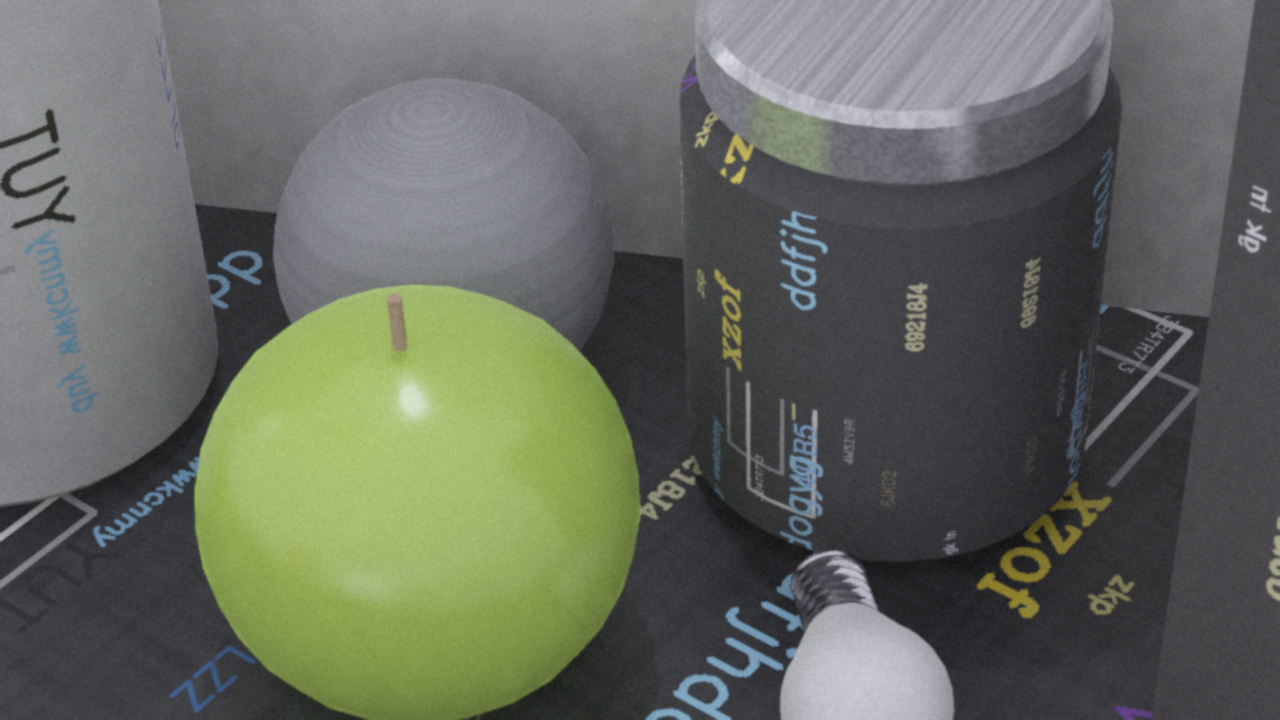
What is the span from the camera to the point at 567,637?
16.92 inches

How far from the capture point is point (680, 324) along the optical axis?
0.54 m

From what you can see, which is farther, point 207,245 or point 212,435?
point 207,245

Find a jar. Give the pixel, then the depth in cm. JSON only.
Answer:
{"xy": [895, 262], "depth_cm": 42.9}

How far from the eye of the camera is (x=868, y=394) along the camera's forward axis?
0.45 metres

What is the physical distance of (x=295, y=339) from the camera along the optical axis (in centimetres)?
43.4

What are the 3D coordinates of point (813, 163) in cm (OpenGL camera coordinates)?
(2.9, 3.2, -42.5)

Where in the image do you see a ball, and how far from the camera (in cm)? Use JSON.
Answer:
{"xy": [447, 206], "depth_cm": 47.3}

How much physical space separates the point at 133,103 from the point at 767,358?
124 mm

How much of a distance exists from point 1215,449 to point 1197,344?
0.13 metres

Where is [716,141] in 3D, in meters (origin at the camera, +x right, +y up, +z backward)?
(0.013, 0.037, -0.441)

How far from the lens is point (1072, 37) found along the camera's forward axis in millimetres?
430

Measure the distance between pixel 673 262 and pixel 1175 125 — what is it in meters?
0.11

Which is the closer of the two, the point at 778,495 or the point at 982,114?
the point at 982,114

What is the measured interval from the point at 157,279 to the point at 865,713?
0.531 ft

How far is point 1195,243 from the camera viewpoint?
1.717 ft

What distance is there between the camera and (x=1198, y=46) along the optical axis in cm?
49.4

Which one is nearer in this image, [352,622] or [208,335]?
[352,622]

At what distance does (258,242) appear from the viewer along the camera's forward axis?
0.56 m
